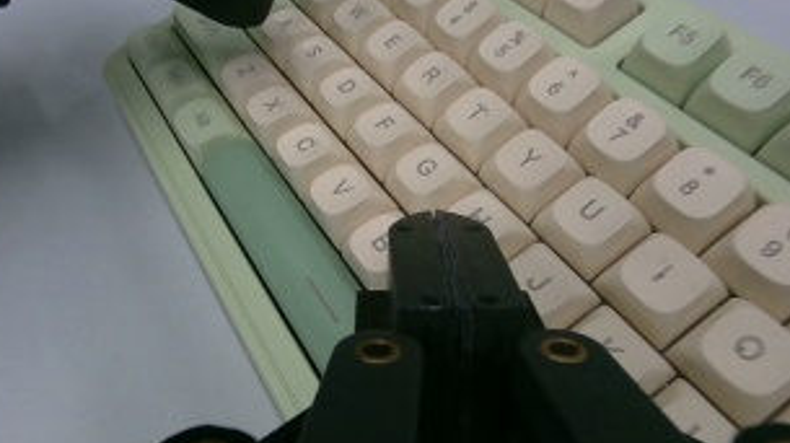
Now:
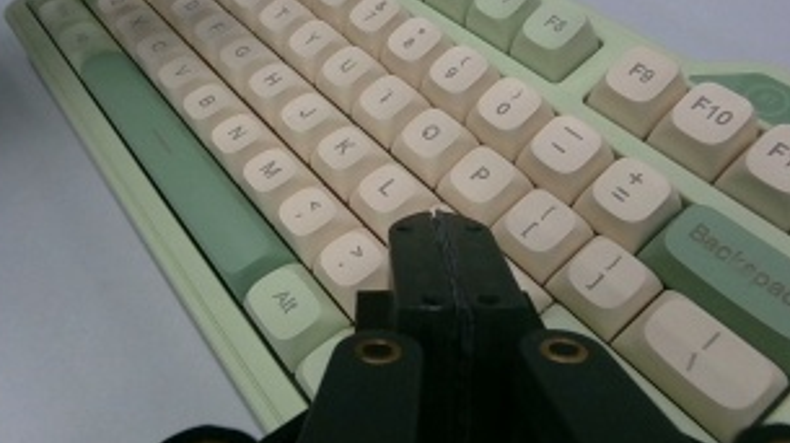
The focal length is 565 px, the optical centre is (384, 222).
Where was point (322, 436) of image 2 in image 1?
on the gripper
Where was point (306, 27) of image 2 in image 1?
[519, 140]
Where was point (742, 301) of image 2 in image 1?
out of view
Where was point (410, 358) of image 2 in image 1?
on the gripper
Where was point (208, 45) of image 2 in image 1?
[376, 151]
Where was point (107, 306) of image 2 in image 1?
out of view
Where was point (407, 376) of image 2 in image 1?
on the gripper
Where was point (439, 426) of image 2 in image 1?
on the gripper
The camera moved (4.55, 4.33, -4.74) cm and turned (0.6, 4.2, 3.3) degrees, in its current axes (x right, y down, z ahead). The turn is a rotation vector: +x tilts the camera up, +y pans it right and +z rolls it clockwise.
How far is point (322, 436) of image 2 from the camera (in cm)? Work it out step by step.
Match in image 1: it moves with the camera, so can't triangulate
Depth ≈ 5.4 cm
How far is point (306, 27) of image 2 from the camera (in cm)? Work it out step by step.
Match in image 1: (519, 140)
Lens distortion: small
Without the rotation = (519, 140) rotated by (-0.6, -4.2, -3.3) degrees = (471, 141)
Parallax in x = 471 - 306 = 165 px
Pixels from centre = 471 - 384 = 87 px
Depth = (focal length · move right - pixels from centre · move ahead) / parallax = (565 · 4.55 - 87 · (-4.74)) / 165 = (2570.75 - (-412.38)) / 165 = 2983.13 / 165 = 18.1 cm
